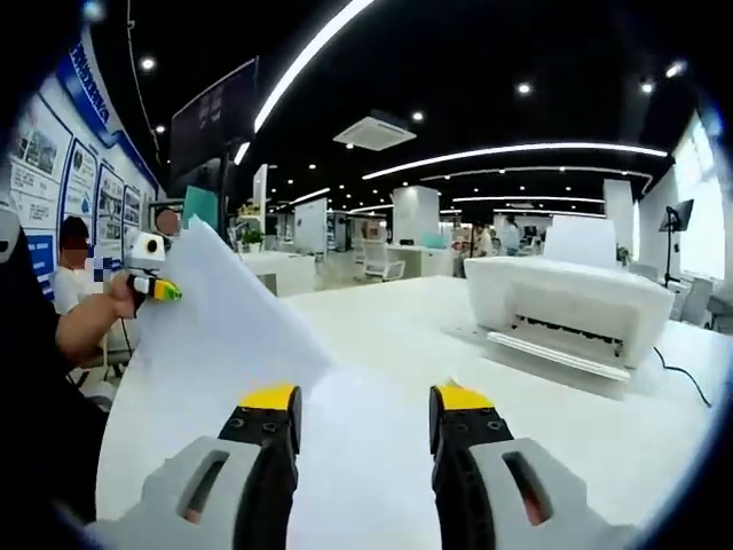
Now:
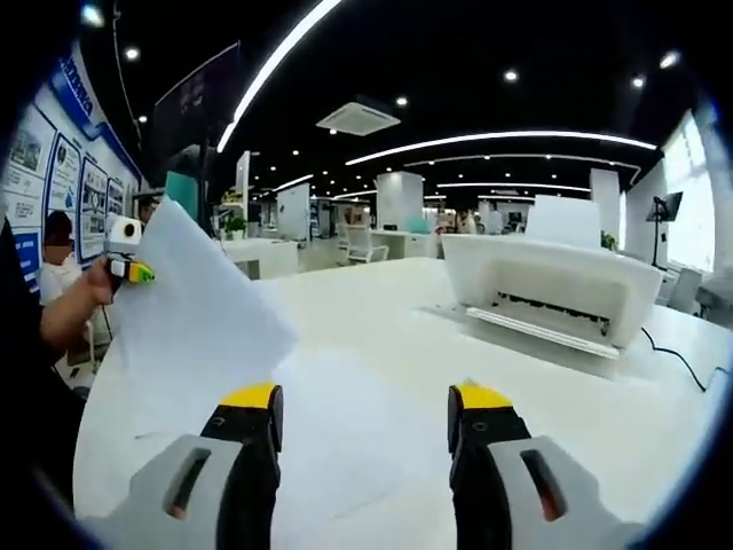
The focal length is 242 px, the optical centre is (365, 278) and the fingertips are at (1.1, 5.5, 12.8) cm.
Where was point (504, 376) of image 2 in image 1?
[520, 400]
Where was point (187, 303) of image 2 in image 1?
[211, 320]
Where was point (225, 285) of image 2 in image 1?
[249, 303]
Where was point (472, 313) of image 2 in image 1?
[492, 338]
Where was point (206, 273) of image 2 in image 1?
[231, 290]
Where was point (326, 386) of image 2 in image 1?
[350, 406]
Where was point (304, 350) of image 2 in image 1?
[326, 367]
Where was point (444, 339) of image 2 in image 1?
[463, 363]
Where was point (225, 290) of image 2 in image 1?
[249, 308]
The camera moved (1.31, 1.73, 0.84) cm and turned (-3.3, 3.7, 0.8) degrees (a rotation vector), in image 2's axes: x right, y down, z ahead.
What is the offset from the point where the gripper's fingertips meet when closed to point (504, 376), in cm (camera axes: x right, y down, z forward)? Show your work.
Same point in image 1: (520, 400)
Lens distortion: too large to triangulate
Estimated depth ≈ 23.0 cm
Right of the camera ≈ 16.1 cm
Down from the camera ≈ 11.3 cm
From the fingertips = (right, down, depth) − fingertips = (16.1, 11.3, 23.0) − (1.1, 5.5, 12.8) = (15.0, 5.8, 10.2) cm
Between the fingers? no
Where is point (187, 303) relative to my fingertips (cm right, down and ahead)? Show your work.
Same point in image 1: (211, 320)
Lens distortion: too large to triangulate
Estimated depth ≈ 23.7 cm
Right of the camera ≈ -21.9 cm
Down from the camera ≈ 3.0 cm
From the fingertips = (right, down, depth) − fingertips = (-21.9, 3.0, 23.7) − (1.1, 5.5, 12.8) = (-23.0, -2.5, 10.9) cm
Between the fingers? no
